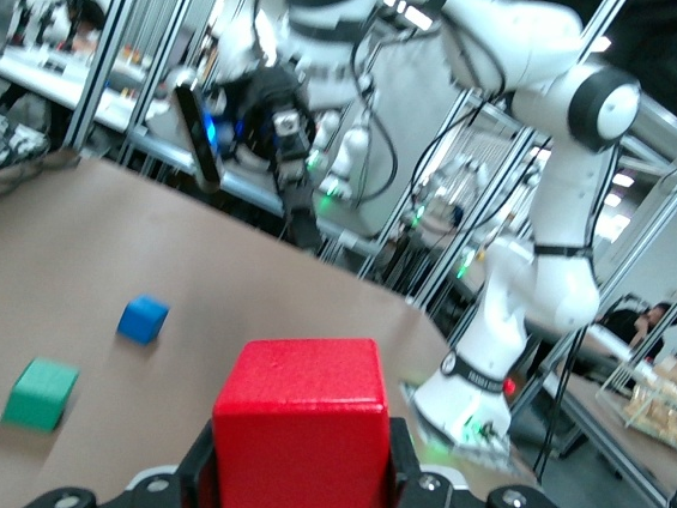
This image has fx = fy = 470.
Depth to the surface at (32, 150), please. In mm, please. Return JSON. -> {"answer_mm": 1152}
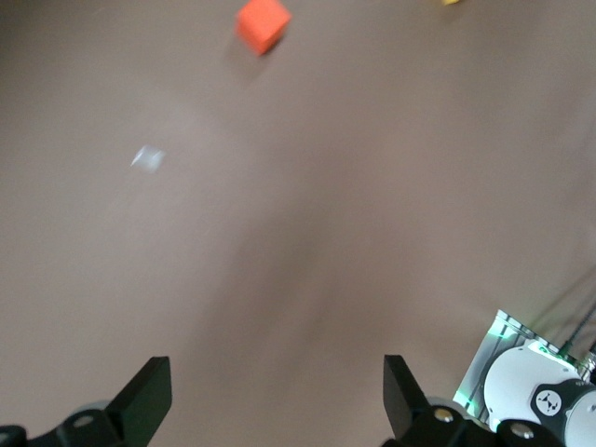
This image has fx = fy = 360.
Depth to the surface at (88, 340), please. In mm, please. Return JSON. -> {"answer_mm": 481}
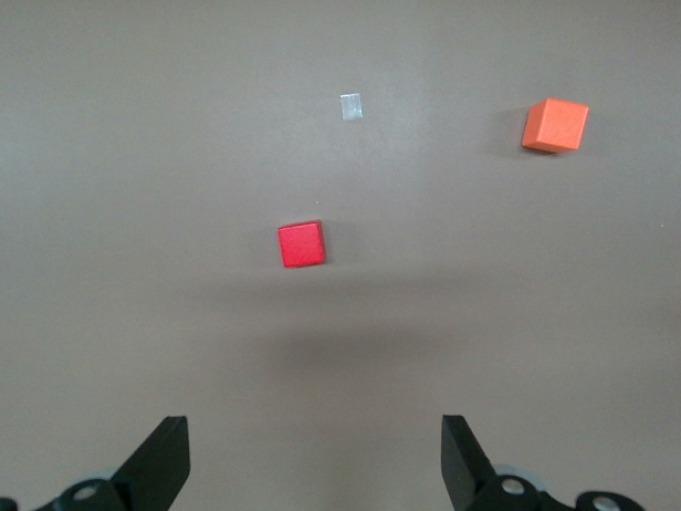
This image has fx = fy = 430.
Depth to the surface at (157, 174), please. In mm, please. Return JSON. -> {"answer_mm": 556}
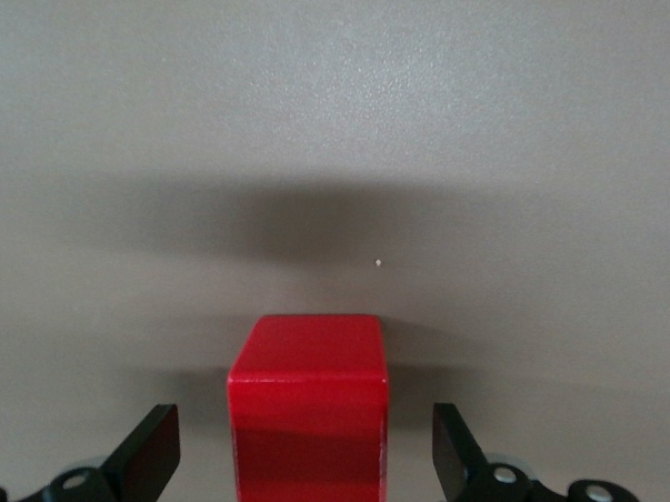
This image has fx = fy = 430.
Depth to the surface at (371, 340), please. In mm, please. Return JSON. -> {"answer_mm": 154}
